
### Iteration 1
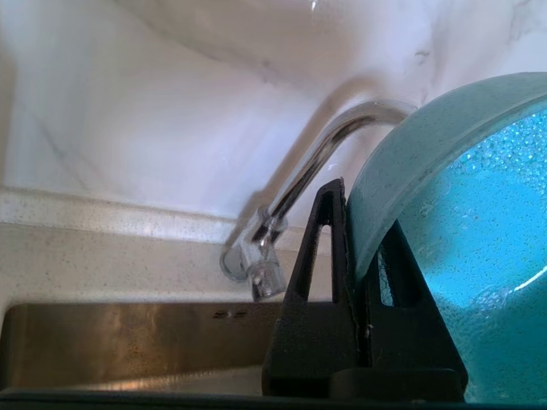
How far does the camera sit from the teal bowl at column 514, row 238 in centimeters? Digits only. 16.0
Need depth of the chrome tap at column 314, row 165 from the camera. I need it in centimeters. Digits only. 42.5
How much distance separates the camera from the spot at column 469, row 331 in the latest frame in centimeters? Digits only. 16.9
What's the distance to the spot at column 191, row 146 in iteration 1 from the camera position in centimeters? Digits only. 44.4

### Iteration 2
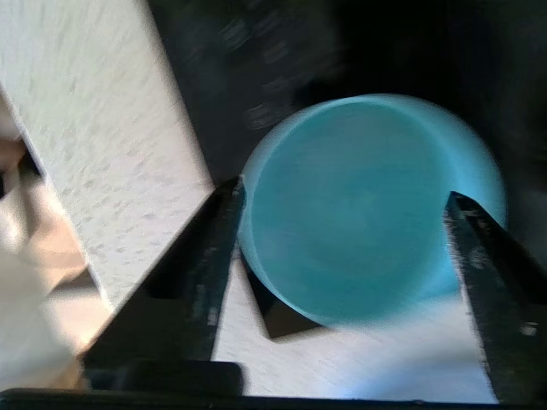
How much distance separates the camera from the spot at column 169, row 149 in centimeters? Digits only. 24.4
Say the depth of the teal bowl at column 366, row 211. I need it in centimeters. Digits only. 23.5
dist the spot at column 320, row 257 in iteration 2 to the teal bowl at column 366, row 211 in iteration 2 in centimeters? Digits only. 4.2

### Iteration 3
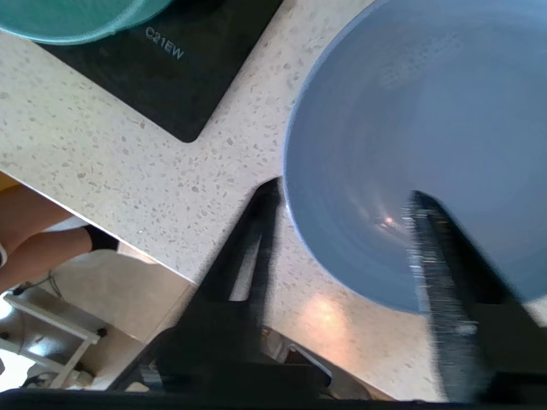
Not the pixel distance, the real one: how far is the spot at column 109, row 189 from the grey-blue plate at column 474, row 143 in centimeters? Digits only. 24.3
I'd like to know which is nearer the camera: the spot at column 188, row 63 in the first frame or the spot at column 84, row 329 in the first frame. spot at column 188, row 63 in the first frame

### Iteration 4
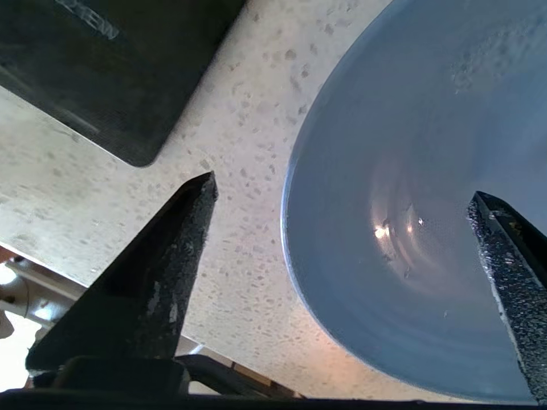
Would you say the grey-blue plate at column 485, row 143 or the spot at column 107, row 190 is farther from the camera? spot at column 107, row 190
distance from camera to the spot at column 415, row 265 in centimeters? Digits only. 16.7
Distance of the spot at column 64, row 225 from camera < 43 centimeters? yes
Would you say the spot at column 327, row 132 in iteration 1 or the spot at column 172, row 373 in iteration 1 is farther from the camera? spot at column 172, row 373 in iteration 1

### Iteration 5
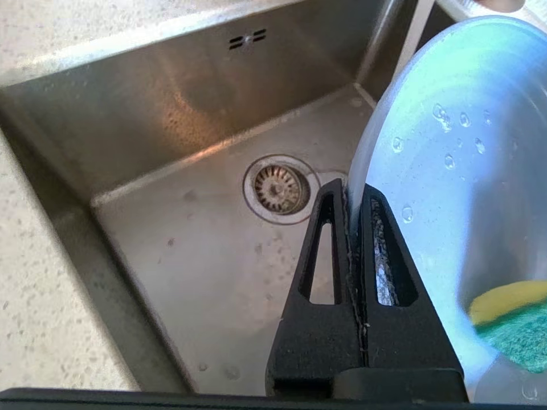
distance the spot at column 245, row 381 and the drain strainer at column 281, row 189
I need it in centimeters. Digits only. 26.1
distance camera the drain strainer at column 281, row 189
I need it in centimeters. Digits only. 55.1
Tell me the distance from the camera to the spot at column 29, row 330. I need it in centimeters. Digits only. 24.2
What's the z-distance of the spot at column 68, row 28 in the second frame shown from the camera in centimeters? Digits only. 23.1
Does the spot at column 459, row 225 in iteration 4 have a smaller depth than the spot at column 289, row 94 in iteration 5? yes
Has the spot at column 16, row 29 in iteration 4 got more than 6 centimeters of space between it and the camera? yes
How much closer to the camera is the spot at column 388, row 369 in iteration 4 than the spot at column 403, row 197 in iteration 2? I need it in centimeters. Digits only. 4.9
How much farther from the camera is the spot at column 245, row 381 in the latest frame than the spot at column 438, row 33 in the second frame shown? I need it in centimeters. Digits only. 22.9
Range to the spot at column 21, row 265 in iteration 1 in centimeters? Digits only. 40.5
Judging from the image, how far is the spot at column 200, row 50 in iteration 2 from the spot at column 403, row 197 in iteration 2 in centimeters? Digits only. 15.3
